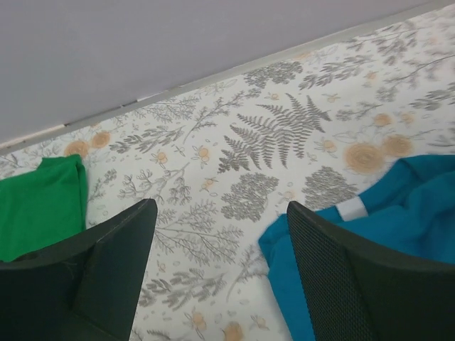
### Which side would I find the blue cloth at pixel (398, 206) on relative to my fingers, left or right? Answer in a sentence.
From the hand's current position, the blue cloth at pixel (398, 206) is to the right.

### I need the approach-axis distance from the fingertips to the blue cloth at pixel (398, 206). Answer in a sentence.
Along the tool axis, the blue cloth at pixel (398, 206) sits beyond the tool tip by 0.062 metres.

